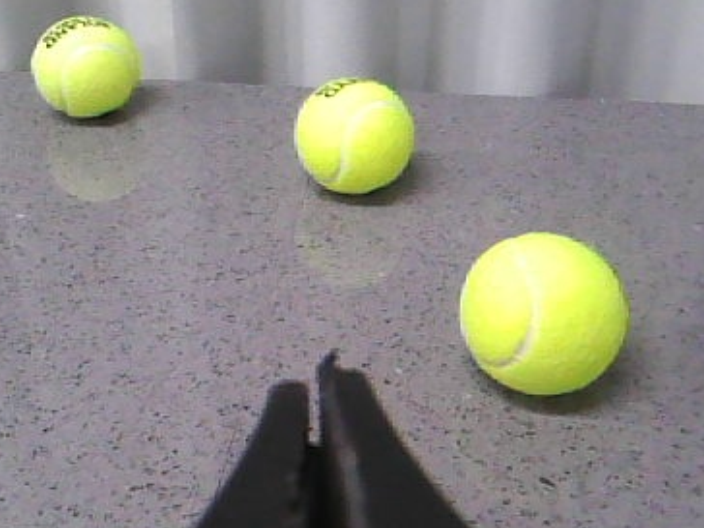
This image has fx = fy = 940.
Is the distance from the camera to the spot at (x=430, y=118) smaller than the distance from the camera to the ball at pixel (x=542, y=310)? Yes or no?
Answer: no
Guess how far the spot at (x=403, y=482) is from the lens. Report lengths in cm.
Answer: 9.0 cm
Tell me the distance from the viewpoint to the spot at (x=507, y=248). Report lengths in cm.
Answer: 39.3 cm
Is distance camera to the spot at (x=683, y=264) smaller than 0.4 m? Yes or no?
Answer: no
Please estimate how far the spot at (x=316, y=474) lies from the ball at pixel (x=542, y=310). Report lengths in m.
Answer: 0.289 m
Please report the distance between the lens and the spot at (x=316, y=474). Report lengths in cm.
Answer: 9.3 cm
